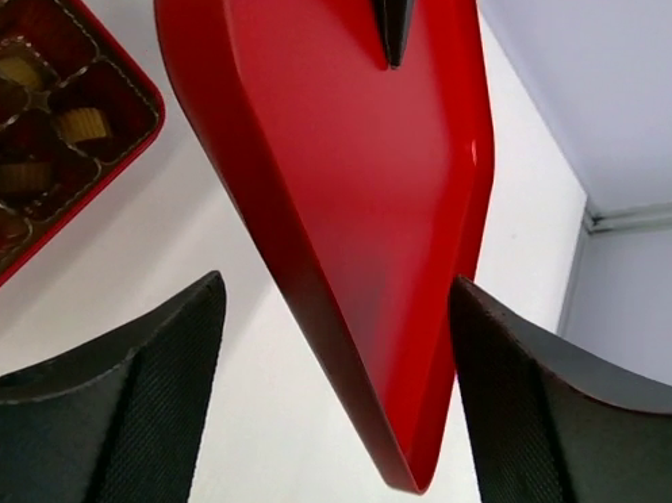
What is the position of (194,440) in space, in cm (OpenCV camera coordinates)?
(-3.2, 4.3, 12.2)

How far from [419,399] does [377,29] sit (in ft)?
0.419

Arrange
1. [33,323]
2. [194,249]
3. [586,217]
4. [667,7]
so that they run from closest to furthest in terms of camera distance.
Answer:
[33,323] < [194,249] < [667,7] < [586,217]

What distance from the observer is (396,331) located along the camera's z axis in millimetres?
175

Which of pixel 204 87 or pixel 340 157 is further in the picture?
pixel 340 157

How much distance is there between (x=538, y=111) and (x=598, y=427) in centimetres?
74.1

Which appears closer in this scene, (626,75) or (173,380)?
(173,380)

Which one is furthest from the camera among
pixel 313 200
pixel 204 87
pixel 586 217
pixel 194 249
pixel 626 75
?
pixel 586 217

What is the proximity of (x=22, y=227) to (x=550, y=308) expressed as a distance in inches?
23.86

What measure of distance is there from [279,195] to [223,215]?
0.925 feet

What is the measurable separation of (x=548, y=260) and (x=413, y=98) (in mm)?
556

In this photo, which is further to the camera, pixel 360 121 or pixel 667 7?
pixel 667 7

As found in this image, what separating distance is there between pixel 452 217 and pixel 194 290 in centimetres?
14.5

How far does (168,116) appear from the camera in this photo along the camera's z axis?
0.337 meters

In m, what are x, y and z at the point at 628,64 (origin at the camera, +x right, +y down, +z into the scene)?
(0.362, -0.232, 0.634)

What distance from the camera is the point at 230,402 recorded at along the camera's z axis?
0.349m

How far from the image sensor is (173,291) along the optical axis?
1.080ft

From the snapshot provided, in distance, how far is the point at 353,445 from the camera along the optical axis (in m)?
0.419

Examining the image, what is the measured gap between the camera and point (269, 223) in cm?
9.0

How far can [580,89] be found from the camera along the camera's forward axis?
0.687m

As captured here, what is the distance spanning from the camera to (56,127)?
0.827ft

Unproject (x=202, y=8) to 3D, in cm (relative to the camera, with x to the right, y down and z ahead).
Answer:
(-1.8, -3.3, 7.0)

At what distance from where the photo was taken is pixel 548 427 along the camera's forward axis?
0.076 m
